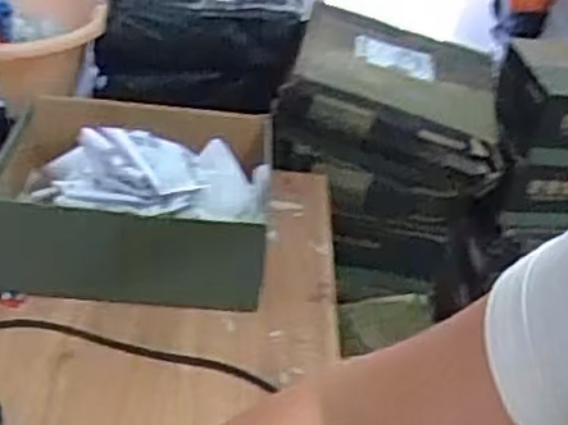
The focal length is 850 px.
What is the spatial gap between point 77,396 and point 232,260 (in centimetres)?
22.4

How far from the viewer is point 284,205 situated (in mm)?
1207

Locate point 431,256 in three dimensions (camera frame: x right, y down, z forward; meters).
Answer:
(0.251, 0.075, 1.451)

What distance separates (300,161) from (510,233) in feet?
1.270

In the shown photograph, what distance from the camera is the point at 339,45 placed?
134.2cm

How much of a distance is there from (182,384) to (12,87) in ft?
2.341

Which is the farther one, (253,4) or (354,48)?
(253,4)

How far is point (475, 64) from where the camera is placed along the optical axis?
1406 millimetres

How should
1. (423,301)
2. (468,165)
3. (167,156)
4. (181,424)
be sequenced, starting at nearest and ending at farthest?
(181,424) < (167,156) < (468,165) < (423,301)

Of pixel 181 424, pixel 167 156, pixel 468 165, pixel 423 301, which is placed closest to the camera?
pixel 181 424

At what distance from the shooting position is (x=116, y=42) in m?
1.504

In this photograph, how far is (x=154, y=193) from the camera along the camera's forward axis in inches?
36.61

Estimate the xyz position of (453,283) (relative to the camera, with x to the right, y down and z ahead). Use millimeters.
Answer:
(293, 123, 1477)

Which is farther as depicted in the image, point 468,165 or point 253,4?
point 253,4

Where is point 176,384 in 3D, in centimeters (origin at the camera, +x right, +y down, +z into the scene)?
(-11.4, 18.2, 90.5)

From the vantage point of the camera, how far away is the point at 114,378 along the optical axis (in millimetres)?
897

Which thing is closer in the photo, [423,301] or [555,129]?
[555,129]

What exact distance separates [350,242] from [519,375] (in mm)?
1099

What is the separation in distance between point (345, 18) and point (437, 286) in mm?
486

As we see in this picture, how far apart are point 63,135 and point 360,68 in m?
0.483

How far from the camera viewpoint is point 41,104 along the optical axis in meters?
1.078

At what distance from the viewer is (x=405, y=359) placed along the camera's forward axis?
15.88 inches

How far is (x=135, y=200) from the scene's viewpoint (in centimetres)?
93.1
